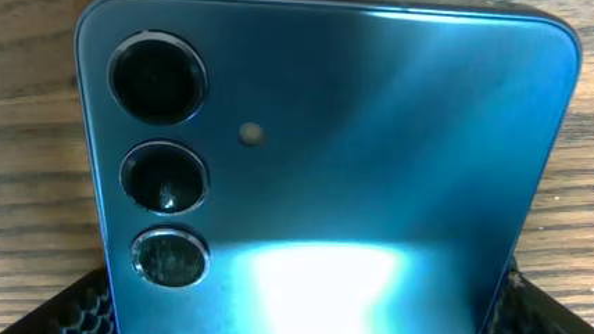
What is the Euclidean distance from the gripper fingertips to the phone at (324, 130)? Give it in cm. 4.2cm
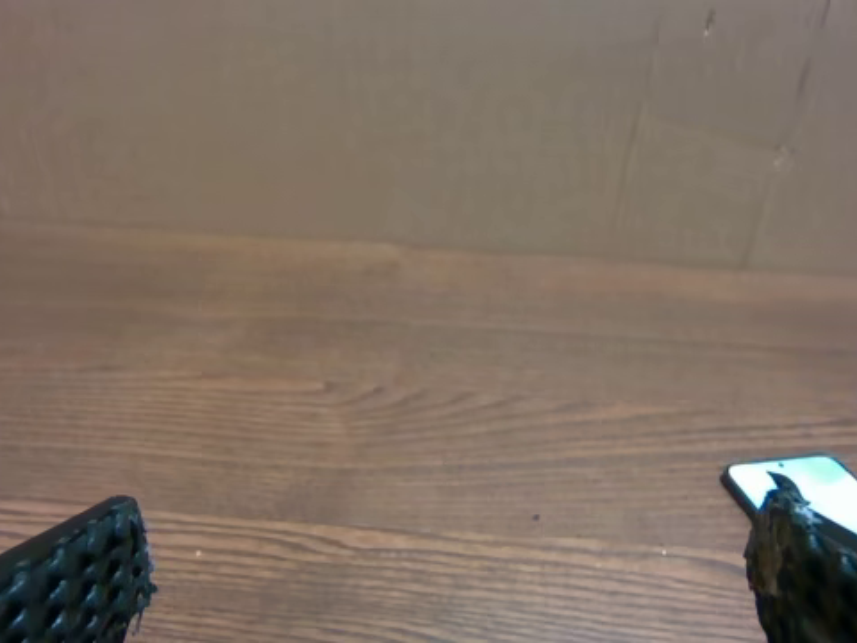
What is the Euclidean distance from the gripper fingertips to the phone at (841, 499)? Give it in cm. 32.9cm
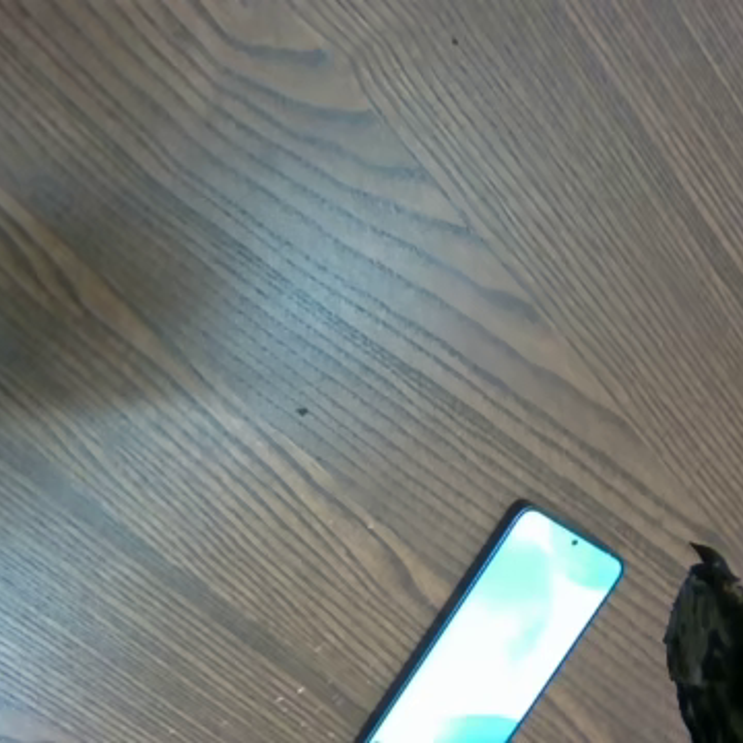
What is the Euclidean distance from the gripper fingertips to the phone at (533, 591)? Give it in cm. 27.6cm
